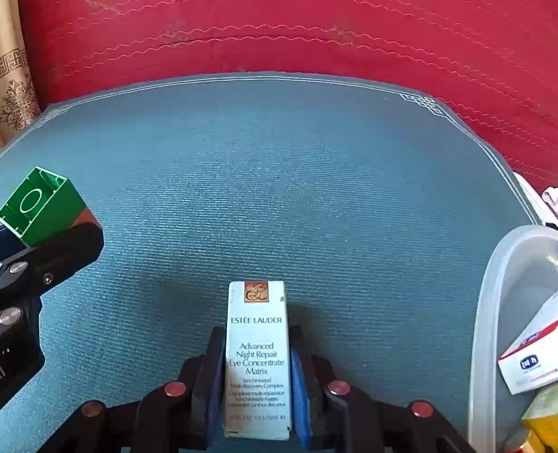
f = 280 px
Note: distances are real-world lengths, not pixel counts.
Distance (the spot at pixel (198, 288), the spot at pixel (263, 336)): 0.053 m
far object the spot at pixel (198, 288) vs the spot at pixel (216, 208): The spot at pixel (216, 208)
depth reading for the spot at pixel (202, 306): 0.130 m
